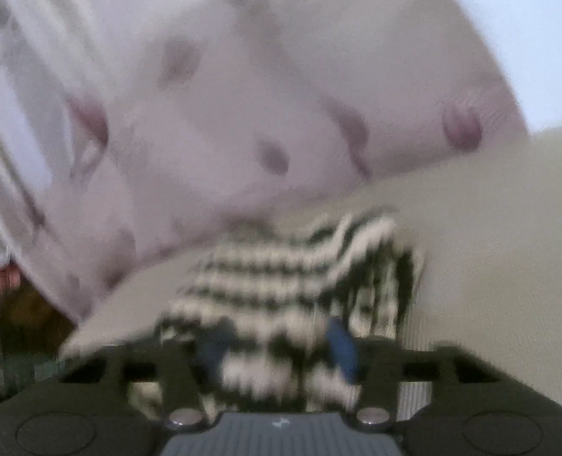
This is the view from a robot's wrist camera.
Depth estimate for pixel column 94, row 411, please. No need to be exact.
approximately 0.05 metres
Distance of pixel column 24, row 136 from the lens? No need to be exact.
approximately 0.65 metres
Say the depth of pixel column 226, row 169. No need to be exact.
approximately 0.56 metres
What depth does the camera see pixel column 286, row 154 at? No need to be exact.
approximately 0.51 metres
